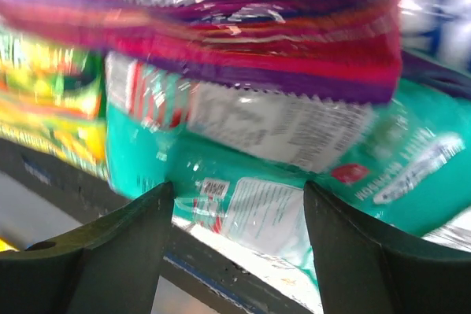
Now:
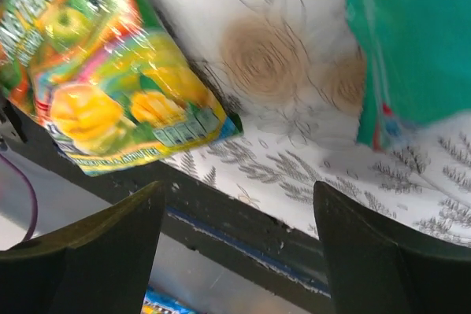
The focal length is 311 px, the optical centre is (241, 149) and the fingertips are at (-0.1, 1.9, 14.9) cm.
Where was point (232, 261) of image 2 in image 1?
[188, 285]
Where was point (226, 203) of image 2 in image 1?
[194, 243]
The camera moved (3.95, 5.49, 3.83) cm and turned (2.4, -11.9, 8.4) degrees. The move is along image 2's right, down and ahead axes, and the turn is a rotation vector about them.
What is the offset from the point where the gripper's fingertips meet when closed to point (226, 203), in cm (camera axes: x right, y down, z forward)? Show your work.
In image 1: (194, 243)
Lens distortion: small
Corrected for the turn = (194, 243) rotated by (-2.4, 11.9, -8.4) degrees = (274, 258)
Disparity in y = 258 − 203 = 55 px
Pixels from centre = 258 − 149 = 109 px
Depth = (focal length × move down − pixels from centre × move ahead) / disparity = (311 × 5.49 − 109 × 3.83) / 55 = (1707.39 − 417.47) / 55 = 1289.92 / 55 = 23.5 cm
Right of the camera = (x − centre x) × depth / focal length = (226 − 241) × 23.5 / 311 = -1.1 cm
Down from the camera = (y − centre y) × depth / focal length = (203 − 149) × 23.5 / 311 = 4.1 cm
Offset = (right, down, depth) − fingertips = (-1.1, 4.1, 23.5) − (-0.1, 1.9, 14.9) = (-1.0, 2.2, 8.6) cm
Would closing now pinch that exact spot? no
